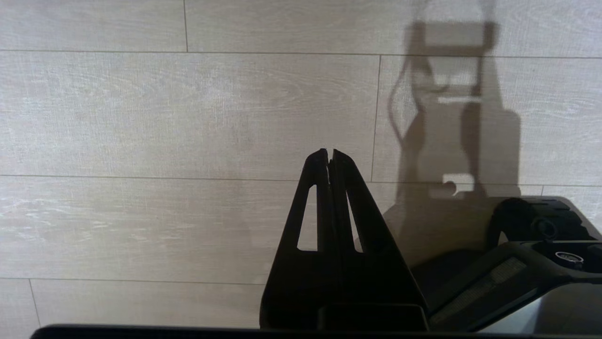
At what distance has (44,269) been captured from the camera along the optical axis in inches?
21.79

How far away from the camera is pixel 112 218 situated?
0.525m

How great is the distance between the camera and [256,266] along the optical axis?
542 mm

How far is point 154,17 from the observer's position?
1.449 feet

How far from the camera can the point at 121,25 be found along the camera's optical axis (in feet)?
1.461

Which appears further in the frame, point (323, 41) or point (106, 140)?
point (106, 140)

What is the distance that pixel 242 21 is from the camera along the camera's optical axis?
0.441m

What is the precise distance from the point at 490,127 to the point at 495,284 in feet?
0.869

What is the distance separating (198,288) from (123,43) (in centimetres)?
42.4

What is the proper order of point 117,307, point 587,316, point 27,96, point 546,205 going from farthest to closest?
point 117,307, point 27,96, point 546,205, point 587,316

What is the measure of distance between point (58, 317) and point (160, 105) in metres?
0.466

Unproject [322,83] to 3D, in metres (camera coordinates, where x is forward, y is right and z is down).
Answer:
(0.461, 0.031, -0.134)

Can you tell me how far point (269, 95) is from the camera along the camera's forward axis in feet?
1.534

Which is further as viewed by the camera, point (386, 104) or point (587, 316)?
point (386, 104)

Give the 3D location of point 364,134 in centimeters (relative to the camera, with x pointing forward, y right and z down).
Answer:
(48.0, 9.7, -5.9)

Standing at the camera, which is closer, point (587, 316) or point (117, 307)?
point (587, 316)

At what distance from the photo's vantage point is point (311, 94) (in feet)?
1.529

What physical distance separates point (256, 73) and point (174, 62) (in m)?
0.125

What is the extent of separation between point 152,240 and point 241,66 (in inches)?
13.25

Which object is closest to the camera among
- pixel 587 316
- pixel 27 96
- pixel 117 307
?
pixel 587 316

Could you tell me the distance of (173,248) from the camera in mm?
538

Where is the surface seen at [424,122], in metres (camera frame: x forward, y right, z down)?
(0.474, 0.190, -0.078)

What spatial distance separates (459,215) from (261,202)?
13.08 inches
